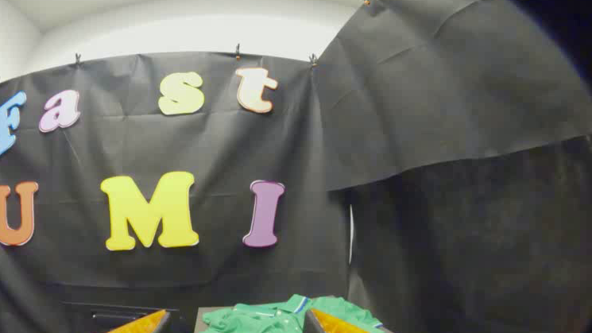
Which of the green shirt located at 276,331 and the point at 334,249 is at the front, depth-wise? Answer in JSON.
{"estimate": "green shirt located at 276,331"}
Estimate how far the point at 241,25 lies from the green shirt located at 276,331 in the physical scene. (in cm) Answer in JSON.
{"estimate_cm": 141}
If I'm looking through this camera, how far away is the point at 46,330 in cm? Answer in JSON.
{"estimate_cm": 45}
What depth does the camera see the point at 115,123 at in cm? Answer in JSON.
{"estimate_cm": 81}
